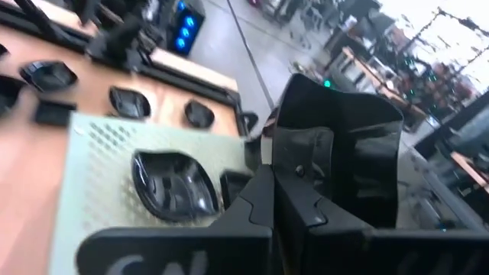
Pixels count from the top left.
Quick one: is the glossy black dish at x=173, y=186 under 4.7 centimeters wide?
no
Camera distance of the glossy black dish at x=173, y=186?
28.2 centimeters
